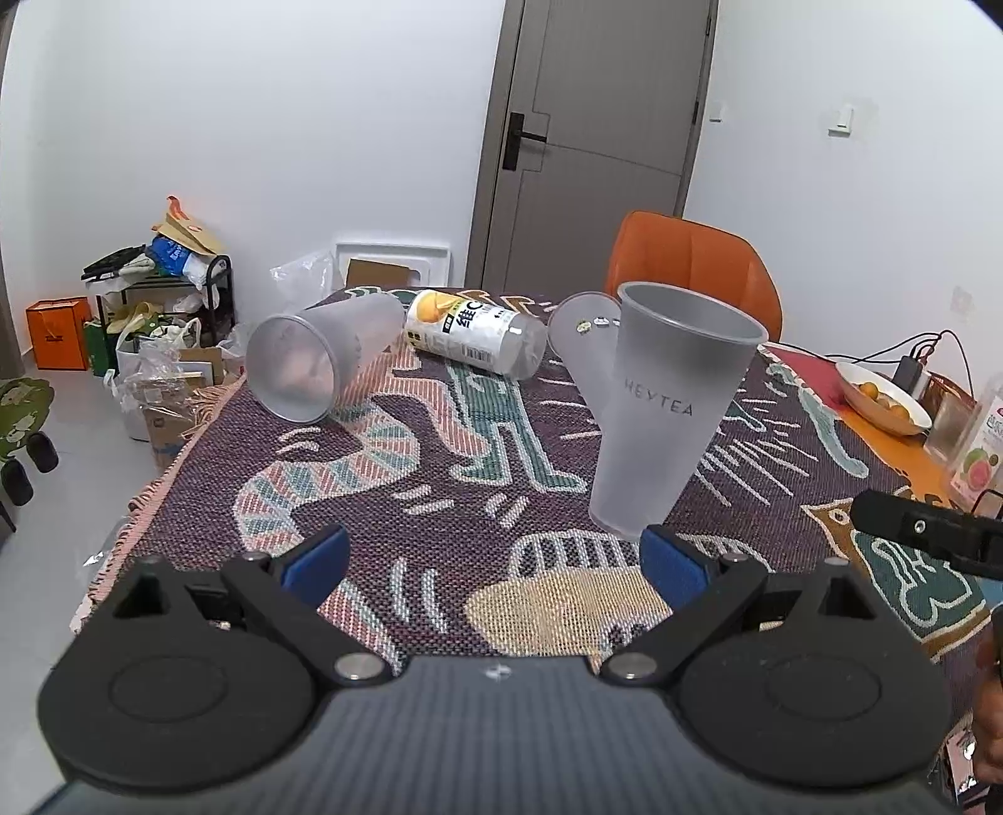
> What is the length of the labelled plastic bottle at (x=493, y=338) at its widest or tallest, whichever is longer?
13.6 cm
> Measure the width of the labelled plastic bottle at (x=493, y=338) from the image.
5.8 cm
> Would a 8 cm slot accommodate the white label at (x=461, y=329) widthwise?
Yes
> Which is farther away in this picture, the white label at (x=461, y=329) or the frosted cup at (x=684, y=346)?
The white label
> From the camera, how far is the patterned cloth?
31.9 cm
